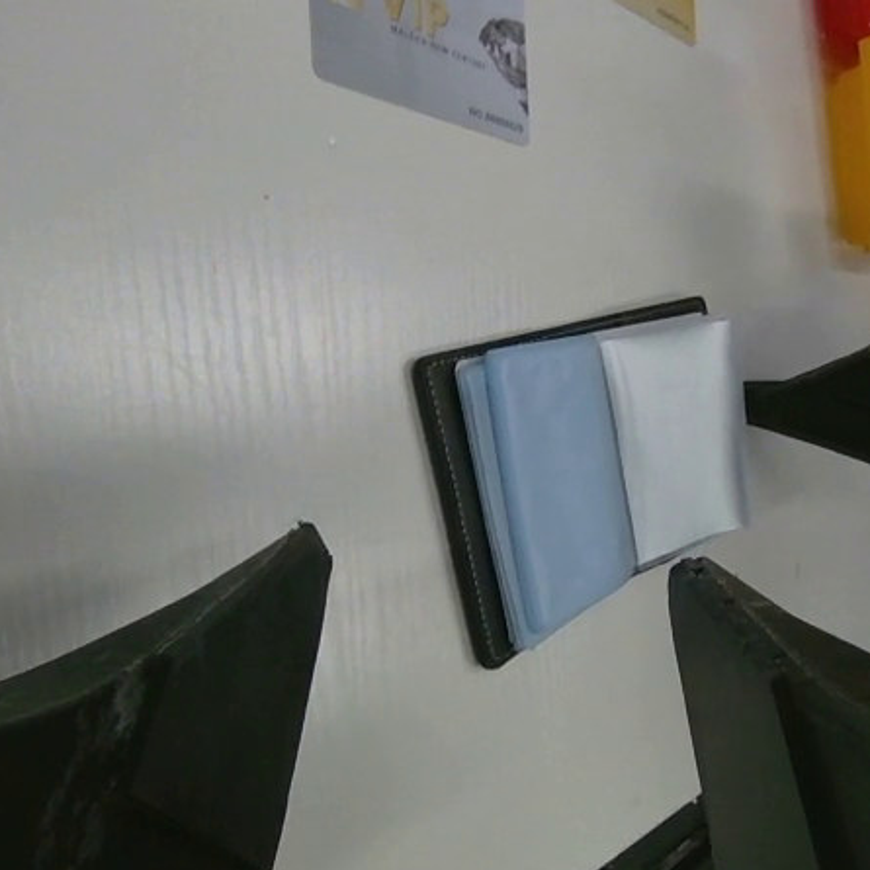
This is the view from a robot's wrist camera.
The lateral offset of the silver VIP card from the gripper fingertips is 19 mm to the left.
Moving straight along its axis, the tool tip reaches the level of the silver VIP card after 176 mm.
